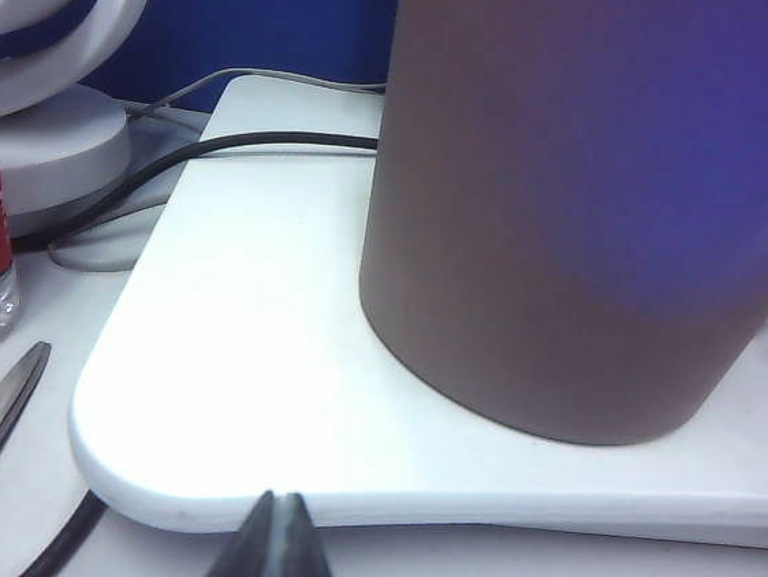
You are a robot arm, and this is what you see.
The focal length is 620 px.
The distance separating the white fan from the fingertips is 37.4 centimetres.
